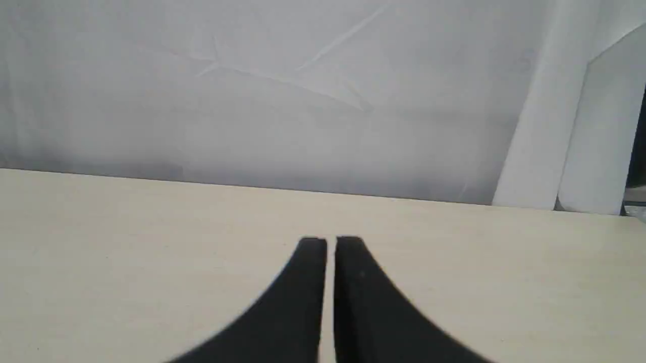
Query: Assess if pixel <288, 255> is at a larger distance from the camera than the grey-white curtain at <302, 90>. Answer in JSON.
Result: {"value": false}
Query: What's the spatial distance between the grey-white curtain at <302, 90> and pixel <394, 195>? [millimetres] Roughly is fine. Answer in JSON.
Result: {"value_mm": 232}
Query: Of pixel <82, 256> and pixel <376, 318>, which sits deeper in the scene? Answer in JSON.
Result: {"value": "pixel <82, 256>"}
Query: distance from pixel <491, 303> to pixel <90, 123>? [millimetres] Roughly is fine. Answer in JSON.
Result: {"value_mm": 633}
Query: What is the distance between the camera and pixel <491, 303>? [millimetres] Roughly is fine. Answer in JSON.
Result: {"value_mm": 477}
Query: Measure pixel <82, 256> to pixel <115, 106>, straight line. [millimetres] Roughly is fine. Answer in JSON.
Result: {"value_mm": 298}
